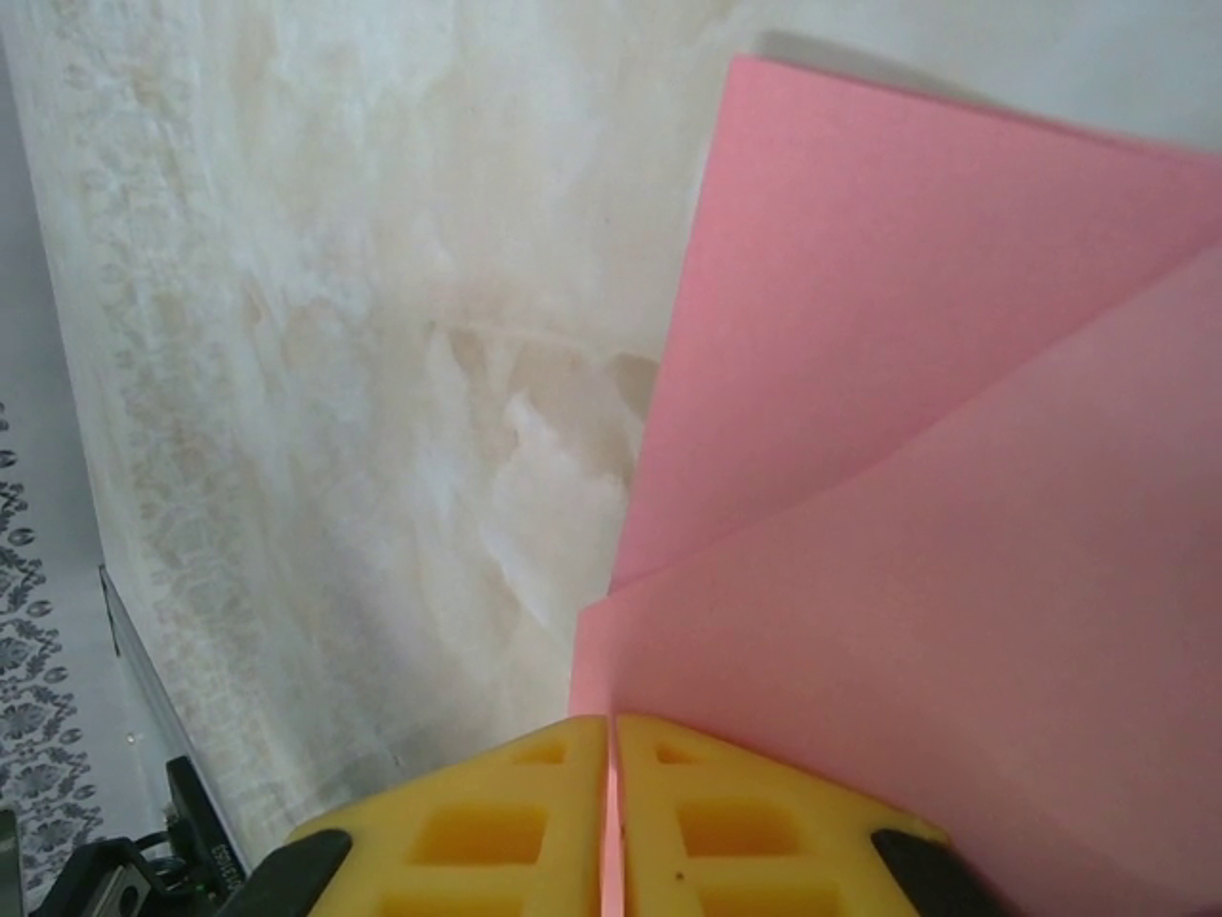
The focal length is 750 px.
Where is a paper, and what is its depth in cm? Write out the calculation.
Position in the image: (927, 497)
Edges: (891, 802), (1037, 124)
Apparent size = sqrt((1037 - 891)^2 + (802 - 124)^2) = 694 px
True size: about 5.6 cm
Depth = focal length * true size / apparent size = 750 * 5.6 / 694 = 6.1 cm
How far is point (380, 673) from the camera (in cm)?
15.8
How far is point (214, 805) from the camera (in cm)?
36.1
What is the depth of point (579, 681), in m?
0.100
